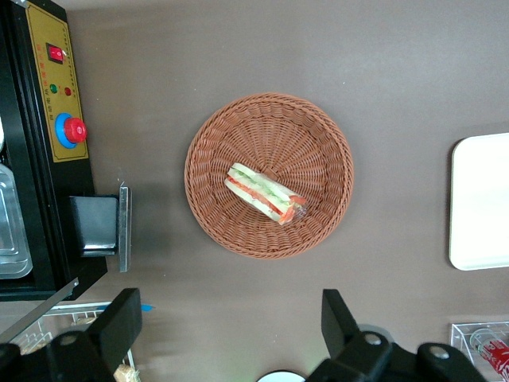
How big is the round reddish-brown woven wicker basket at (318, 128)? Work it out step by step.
Physical size ≈ 29.3 cm
Edges: (184, 176), (353, 176)
Size in pixels = 353 − 184 = 169 px
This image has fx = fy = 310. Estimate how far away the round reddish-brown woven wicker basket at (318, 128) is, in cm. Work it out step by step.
Depth = focal length × physical size ÷ size in pixels = 310 × 29.3 ÷ 169 = 53.7 cm
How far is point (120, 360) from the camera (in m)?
0.127
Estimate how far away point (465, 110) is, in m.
0.551
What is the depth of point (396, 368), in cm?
9.8
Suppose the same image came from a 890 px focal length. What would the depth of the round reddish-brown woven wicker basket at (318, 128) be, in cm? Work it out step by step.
Depth = focal length × physical size ÷ size in pixels = 890 × 29.3 ÷ 169 = 154.3 cm
